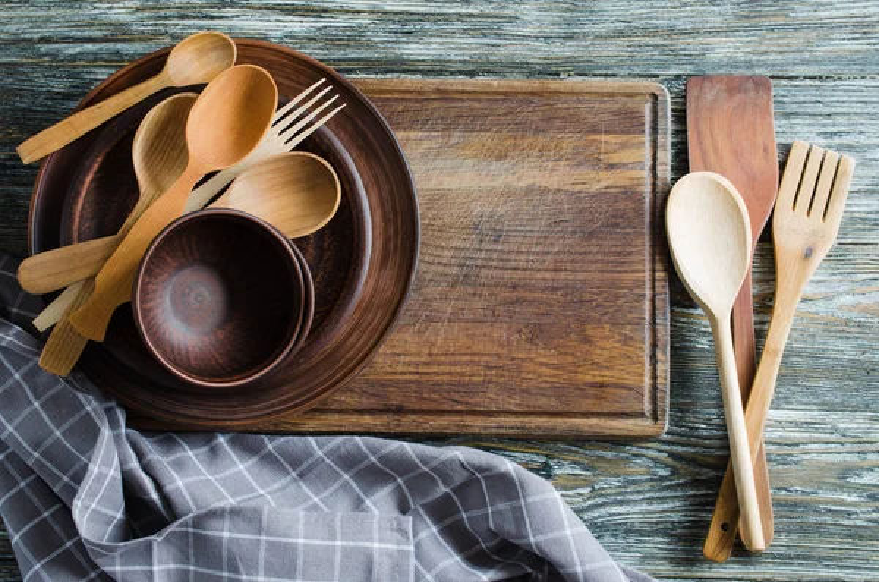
[INFO] the light wooden spoon @ (715, 289) distance from lens: 80.8 cm
[INFO] the wooden fork @ (791, 273) observed depth: 82.3 cm
[INFO] true distance the small ceramic bowl @ (221, 298) to the brown ceramic plate @ (331, 254): 7.1 cm
[INFO] point-to-point distance the wooden fork @ (791, 273)–the flat wooden spatula @ (753, 173): 6.9 cm
[INFO] range to the surface at (352, 485): 81.0 cm
[INFO] depth to the brown ceramic plate @ (331, 254): 77.2 cm
[INFO] true distance the light wooden spoon @ (715, 289) to the surface at (129, 351): 36.5 cm
